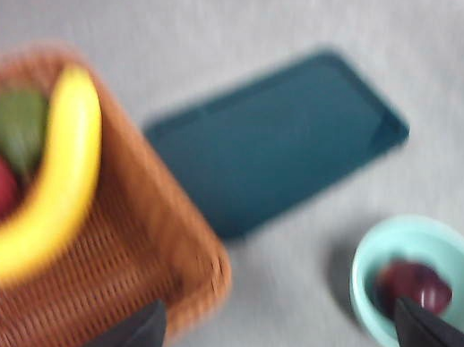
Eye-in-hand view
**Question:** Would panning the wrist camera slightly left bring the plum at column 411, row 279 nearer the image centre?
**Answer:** No

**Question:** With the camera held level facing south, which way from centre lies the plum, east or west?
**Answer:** West

